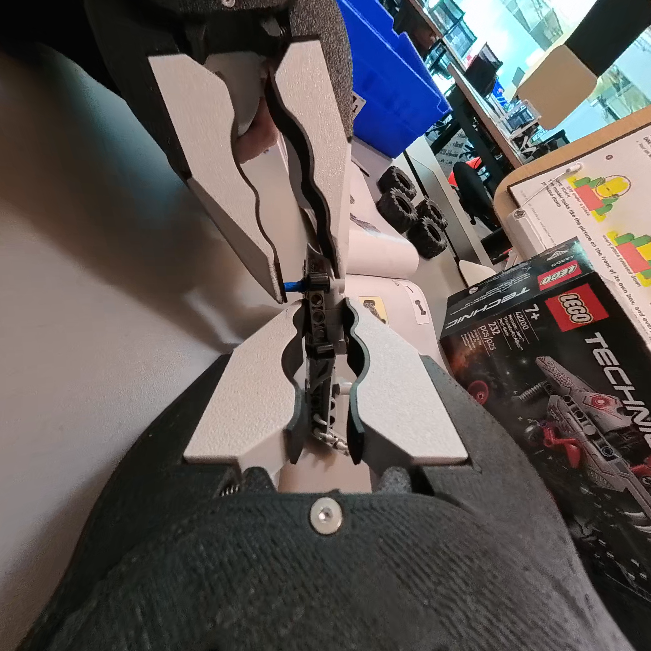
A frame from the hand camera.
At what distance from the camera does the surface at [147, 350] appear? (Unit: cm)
13.8cm
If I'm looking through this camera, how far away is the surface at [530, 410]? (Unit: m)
0.241m
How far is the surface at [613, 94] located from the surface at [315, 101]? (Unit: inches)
261.7in
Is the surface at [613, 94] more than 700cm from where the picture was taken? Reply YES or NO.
NO
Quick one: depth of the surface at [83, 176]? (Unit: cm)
15.6cm
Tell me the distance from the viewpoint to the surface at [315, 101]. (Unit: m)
0.119m
